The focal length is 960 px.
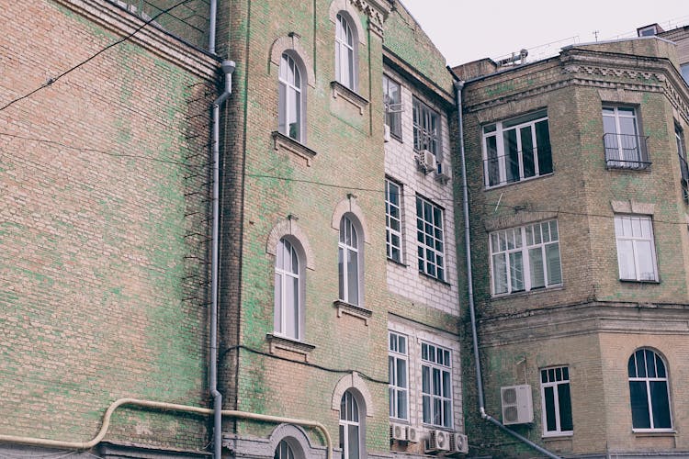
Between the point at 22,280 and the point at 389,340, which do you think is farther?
the point at 389,340

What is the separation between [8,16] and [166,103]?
3.34 meters

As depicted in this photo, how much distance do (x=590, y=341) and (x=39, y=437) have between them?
46.5ft

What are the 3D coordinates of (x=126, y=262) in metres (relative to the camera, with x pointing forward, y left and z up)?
(15.57, 3.52, -0.53)

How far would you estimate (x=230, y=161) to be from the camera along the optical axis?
1764cm

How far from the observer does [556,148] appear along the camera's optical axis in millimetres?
25469

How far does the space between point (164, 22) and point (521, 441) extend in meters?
13.1

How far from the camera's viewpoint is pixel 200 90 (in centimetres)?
1788

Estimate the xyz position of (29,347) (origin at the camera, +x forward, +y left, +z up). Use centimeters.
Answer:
(1374, 448, -168)

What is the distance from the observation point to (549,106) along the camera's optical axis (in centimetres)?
2588

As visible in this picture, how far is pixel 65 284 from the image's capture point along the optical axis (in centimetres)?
1448

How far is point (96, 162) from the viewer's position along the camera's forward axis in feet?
50.8

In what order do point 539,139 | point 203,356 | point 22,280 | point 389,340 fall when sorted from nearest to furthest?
point 22,280 < point 203,356 < point 389,340 < point 539,139

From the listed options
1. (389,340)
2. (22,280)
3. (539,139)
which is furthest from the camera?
(539,139)

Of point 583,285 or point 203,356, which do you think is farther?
point 583,285

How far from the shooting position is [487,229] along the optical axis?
26000mm

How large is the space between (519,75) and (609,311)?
279 inches

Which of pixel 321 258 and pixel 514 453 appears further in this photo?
pixel 514 453

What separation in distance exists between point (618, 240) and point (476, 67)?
23.8 feet

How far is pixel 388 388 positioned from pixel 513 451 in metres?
5.32

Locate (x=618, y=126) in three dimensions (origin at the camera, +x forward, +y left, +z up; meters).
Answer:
(25.84, -7.35, 2.77)

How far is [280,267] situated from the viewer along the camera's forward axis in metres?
18.2

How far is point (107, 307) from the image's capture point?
1509 cm
